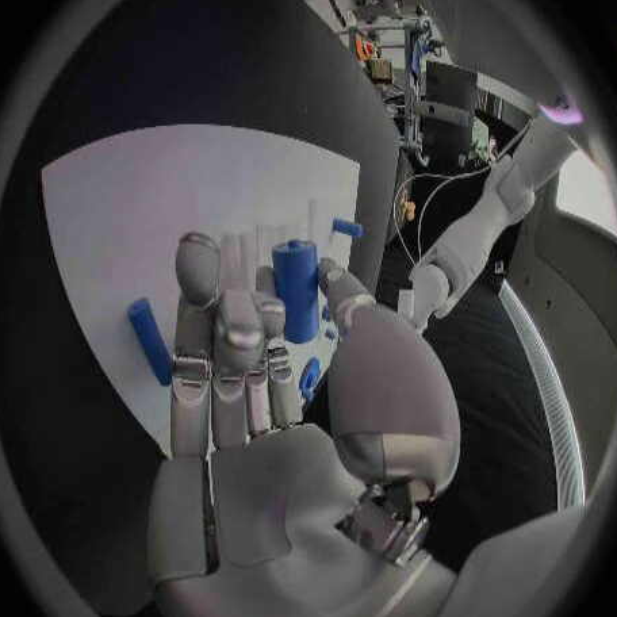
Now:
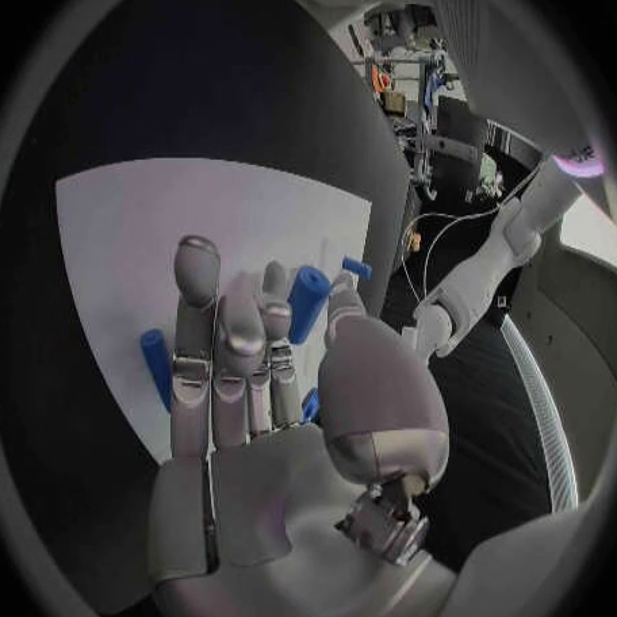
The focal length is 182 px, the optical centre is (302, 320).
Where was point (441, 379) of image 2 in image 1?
[441, 347]
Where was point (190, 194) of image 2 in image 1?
[177, 161]
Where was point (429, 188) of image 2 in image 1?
[421, 154]
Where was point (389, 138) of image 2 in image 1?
[375, 102]
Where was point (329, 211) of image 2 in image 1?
[317, 173]
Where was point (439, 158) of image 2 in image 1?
[429, 124]
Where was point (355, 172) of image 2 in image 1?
[342, 135]
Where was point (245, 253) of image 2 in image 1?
[235, 216]
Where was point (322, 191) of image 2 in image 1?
[309, 153]
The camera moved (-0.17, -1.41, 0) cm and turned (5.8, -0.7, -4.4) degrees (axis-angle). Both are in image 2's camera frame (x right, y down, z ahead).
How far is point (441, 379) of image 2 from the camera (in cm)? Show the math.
In image 1: (441, 347)
Lens distortion: too large to triangulate
Depth by eye ≈ 110.8 cm
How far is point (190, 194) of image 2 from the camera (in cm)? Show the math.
In image 1: (177, 161)
Lens distortion: too large to triangulate
Depth by eye ≈ 8.9 cm
